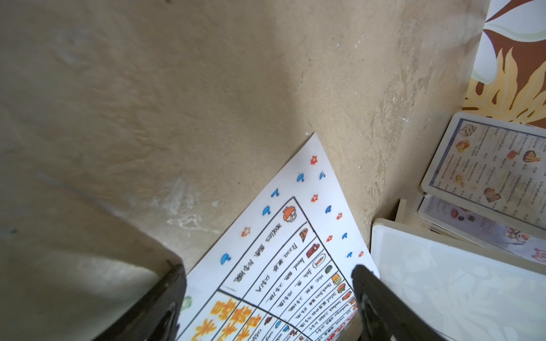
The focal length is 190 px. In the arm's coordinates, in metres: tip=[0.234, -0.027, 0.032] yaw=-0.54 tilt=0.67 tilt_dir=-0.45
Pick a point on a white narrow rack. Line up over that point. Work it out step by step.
White narrow rack: at (443, 280)
Spot straight below the gripper: (241, 240)
Gap right in the picture ~ 0.237 m
Gap up in the picture ~ -0.139 m
Picture right, in the arm's axes = (cos(yaw), sin(yaw)) = (cos(-0.54), sin(-0.54)) = (0.858, -0.514)
Picture up, in the arm's axes = (-sin(yaw), cos(yaw)) = (0.514, 0.858)
Move = gap right * picture right + gap up * picture up = 0.237 * (0.858, -0.514) + (-0.139) * (0.514, 0.858) = (0.132, -0.241) m
New position = tip + move = (0.234, -0.027) + (0.132, -0.241) = (0.366, -0.268) m
Length of the move = sqrt(0.132**2 + (-0.241)**2) = 0.275 m
Lined up before moving (within 0.02 m)? 0.275 >= 0.02, so no
